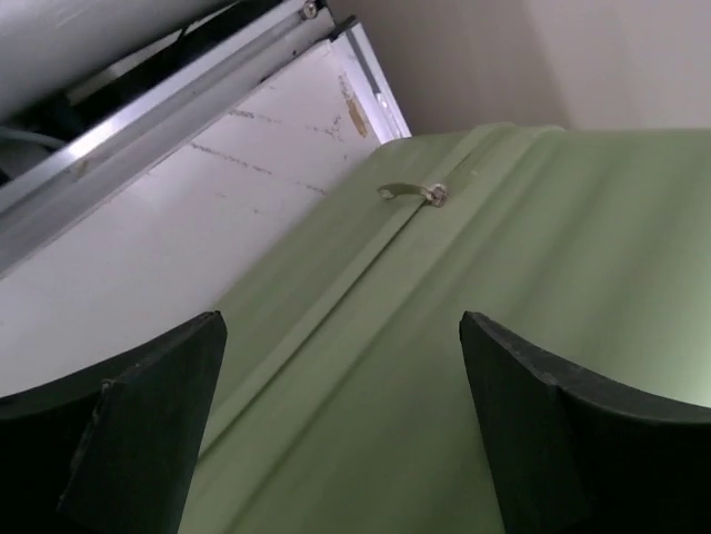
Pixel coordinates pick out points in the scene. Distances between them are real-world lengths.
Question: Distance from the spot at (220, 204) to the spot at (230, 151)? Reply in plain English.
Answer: Straight-line distance, the spot at (230, 151) to the spot at (220, 204): 3.5 centimetres.

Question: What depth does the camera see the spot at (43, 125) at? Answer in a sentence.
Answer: The spot at (43, 125) has a depth from the camera of 23.5 centimetres.

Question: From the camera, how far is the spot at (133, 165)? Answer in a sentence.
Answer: Along the camera's viewing axis, the spot at (133, 165) is 25.2 centimetres out.

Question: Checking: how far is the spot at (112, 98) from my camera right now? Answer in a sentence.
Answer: Seen from the camera, the spot at (112, 98) lies at a depth of 25.3 centimetres.

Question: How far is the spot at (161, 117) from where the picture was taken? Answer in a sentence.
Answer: Along the camera's viewing axis, the spot at (161, 117) is 26.0 centimetres out.

